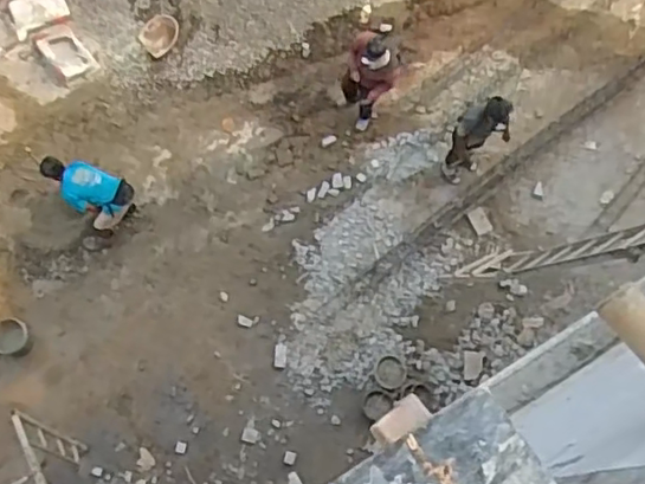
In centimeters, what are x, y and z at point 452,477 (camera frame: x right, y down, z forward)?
(7.7, 14.1, 42.9)

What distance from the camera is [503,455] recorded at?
1.434 ft

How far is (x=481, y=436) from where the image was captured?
439 millimetres

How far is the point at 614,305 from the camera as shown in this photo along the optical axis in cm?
108.5

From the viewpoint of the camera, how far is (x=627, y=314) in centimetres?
107.3

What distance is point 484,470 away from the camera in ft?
1.417

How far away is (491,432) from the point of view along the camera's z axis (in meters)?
0.441

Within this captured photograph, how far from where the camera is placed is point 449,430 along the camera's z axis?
44.0 cm

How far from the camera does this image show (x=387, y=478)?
426 mm

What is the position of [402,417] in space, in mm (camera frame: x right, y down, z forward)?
(59, 129, 527)

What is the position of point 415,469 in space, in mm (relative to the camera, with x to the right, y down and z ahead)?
(56, 137, 429)

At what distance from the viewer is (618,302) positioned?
108.0 centimetres
